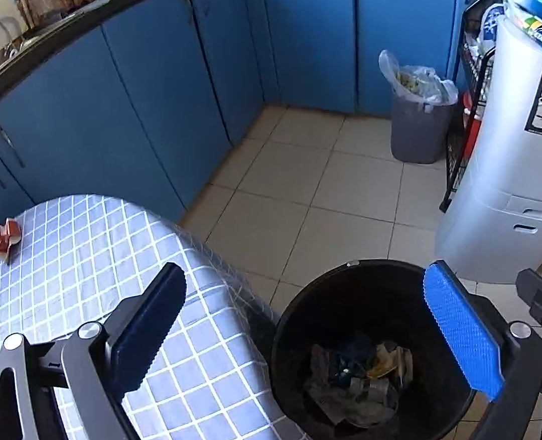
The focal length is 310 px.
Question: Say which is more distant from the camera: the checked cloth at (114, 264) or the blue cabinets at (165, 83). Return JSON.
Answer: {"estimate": "blue cabinets"}

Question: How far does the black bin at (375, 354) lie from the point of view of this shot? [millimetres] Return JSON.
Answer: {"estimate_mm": 453}

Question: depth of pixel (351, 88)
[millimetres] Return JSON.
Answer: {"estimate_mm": 1204}

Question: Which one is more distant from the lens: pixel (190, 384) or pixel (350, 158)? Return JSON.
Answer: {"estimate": "pixel (350, 158)"}

